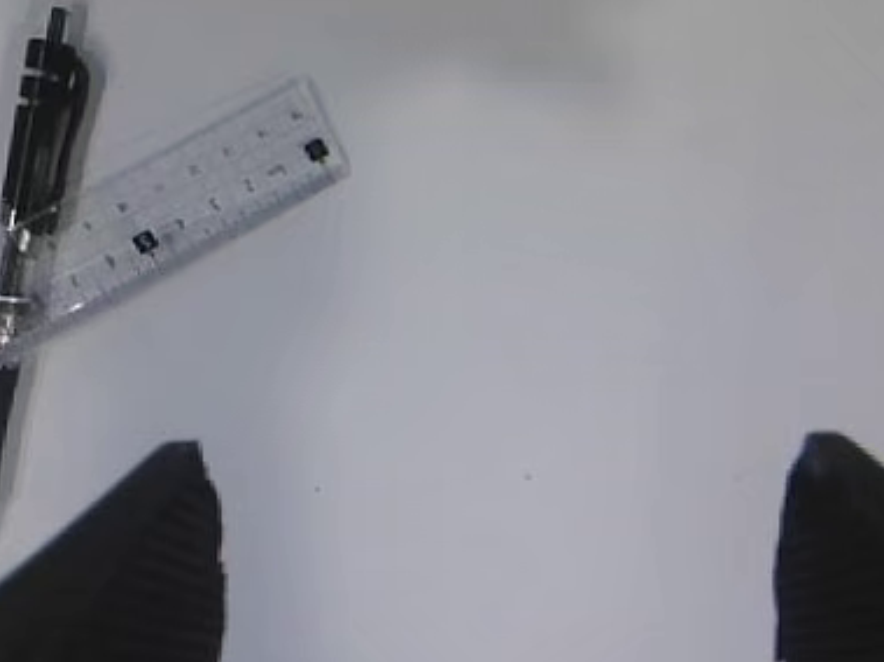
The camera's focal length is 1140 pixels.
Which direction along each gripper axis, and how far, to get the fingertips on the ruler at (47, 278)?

Left: 11.3 cm, down: 6.1 cm, forward: 16.9 cm.

